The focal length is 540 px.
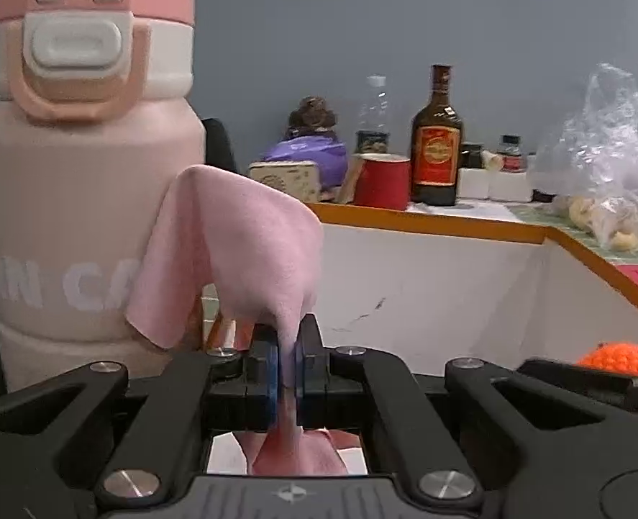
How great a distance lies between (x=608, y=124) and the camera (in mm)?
919

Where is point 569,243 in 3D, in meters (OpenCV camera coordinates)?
(0.173, -0.008, 0.344)

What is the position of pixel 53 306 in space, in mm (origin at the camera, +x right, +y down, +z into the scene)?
(-77, 15, 144)

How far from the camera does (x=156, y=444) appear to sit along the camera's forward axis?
68mm

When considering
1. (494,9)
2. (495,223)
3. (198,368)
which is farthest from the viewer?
(494,9)

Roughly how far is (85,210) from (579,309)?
11.78 inches

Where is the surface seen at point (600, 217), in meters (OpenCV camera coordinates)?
(0.432, -0.054, 0.742)

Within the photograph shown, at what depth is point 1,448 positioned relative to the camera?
0.06 metres

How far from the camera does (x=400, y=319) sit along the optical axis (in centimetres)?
40.3

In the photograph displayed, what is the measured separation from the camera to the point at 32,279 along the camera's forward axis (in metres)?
0.14

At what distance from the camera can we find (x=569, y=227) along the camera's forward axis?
85.9 cm

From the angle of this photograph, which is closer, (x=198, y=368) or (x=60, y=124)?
(x=198, y=368)

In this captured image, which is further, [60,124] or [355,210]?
[355,210]

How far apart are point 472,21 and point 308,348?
3.558 ft

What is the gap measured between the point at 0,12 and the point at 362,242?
0.971 ft

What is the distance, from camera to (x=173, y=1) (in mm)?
143

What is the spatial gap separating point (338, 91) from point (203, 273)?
3.248ft

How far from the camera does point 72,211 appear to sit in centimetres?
13.7

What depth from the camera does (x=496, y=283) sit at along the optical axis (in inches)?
15.52

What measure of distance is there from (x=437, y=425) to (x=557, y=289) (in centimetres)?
31.9

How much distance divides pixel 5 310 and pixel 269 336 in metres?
0.09

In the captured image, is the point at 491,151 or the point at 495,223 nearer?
the point at 495,223

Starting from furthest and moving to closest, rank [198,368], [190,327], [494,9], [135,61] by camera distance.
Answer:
[494,9] → [190,327] → [135,61] → [198,368]
